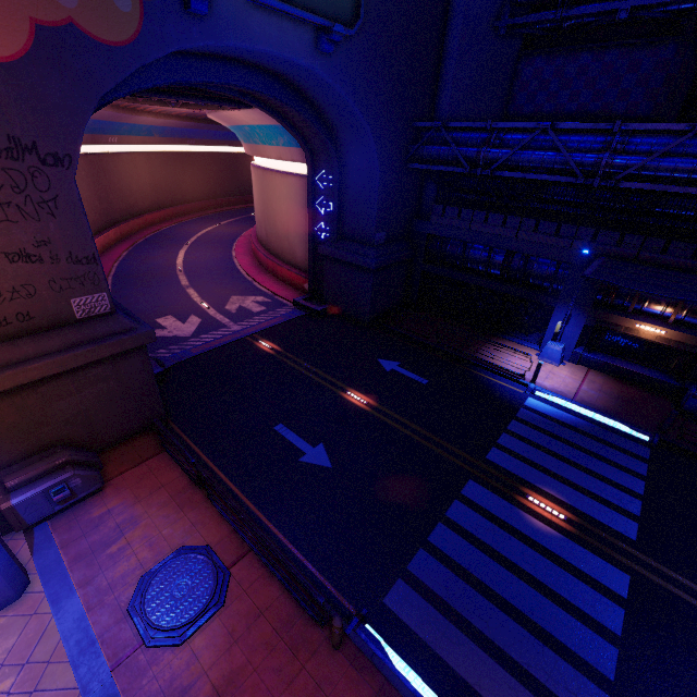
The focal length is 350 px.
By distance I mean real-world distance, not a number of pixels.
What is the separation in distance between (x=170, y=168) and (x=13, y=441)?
4559 centimetres

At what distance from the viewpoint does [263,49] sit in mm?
11422

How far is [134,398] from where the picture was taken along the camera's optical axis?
12.0m

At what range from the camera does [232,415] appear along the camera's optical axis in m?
14.0

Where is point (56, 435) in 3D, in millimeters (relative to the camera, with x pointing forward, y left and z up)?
(10586, 8882, -2630)

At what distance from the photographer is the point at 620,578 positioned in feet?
30.4

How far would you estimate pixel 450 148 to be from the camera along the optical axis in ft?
57.5

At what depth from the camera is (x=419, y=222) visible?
840 inches

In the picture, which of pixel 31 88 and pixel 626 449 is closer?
pixel 31 88

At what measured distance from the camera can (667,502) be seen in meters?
11.4

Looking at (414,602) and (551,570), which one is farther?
(551,570)

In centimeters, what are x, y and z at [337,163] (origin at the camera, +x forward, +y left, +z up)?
(1891, 62, 1001)

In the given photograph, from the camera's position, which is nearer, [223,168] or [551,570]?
[551,570]

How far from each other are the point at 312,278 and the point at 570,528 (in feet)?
62.4

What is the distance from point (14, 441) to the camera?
9844 mm

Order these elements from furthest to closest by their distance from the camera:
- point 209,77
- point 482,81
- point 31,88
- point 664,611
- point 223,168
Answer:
point 223,168 > point 482,81 > point 209,77 > point 664,611 > point 31,88

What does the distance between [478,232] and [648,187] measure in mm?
7318

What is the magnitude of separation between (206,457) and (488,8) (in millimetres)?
24011

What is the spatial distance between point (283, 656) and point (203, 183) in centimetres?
5680

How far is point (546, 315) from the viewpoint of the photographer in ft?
62.8

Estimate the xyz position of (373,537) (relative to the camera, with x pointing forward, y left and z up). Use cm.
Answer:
(992, -70, -538)

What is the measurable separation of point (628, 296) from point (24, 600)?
23438 mm

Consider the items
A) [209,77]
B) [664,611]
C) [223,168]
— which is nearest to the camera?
[664,611]
